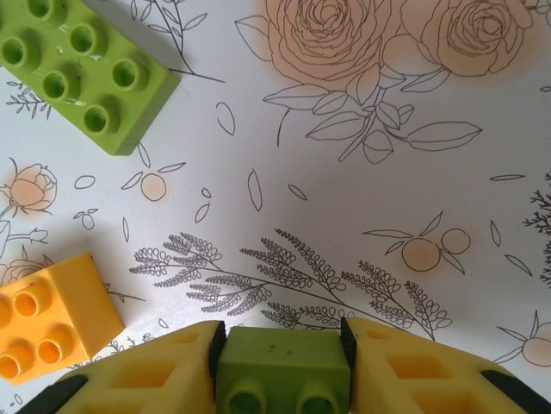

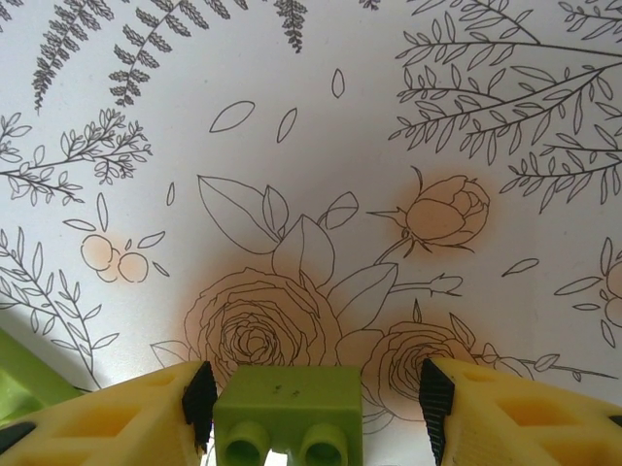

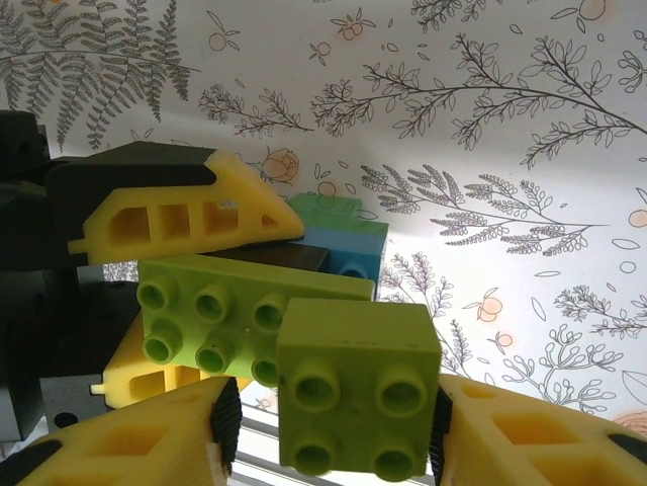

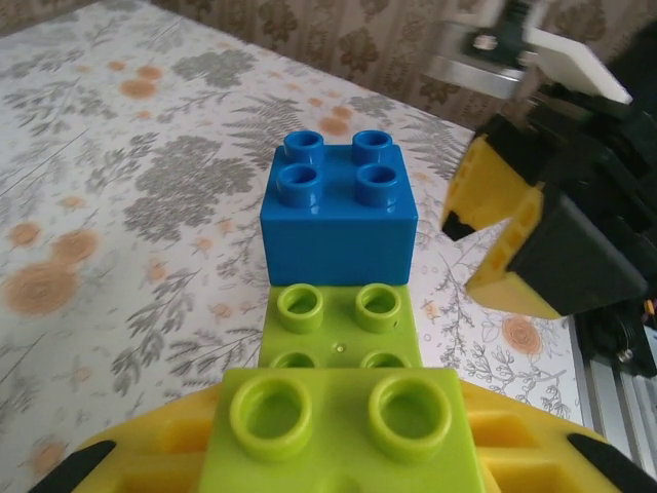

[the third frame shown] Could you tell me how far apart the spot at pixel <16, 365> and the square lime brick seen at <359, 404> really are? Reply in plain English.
Going straight from the spot at pixel <16, 365> to the square lime brick seen at <359, 404> covers 3.7 inches.

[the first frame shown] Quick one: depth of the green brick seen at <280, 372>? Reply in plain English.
Judging by eye, the green brick seen at <280, 372> is 3.1 inches from the camera.

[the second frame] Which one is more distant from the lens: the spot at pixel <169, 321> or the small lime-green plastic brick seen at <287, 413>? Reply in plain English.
Checking the spot at pixel <169, 321> against the small lime-green plastic brick seen at <287, 413>, the farther from the camera turns out to be the spot at pixel <169, 321>.

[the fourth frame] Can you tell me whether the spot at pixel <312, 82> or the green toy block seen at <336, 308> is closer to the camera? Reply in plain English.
Between the spot at pixel <312, 82> and the green toy block seen at <336, 308>, the one more in the foreground is the green toy block seen at <336, 308>.

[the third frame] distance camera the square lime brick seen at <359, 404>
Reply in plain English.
Looking through the camera, the square lime brick seen at <359, 404> is about 3.1 inches away.

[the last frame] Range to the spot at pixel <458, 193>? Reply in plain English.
From where the picture was taken, the spot at pixel <458, 193> is about 9.8 inches away.

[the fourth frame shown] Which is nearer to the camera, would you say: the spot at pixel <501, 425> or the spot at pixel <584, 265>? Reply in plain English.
Looking at the spot at pixel <501, 425> and the spot at pixel <584, 265>, what sits nearer the lens is the spot at pixel <501, 425>.

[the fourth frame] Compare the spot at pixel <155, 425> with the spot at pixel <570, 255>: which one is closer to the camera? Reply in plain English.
Of the spot at pixel <155, 425> and the spot at pixel <570, 255>, nearest the camera position is the spot at pixel <155, 425>.

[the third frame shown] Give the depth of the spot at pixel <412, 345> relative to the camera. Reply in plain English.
From where the picture was taken, the spot at pixel <412, 345> is about 3.0 inches away.

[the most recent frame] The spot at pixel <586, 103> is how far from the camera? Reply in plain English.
The spot at pixel <586, 103> appears at a camera distance of 6.7 inches.

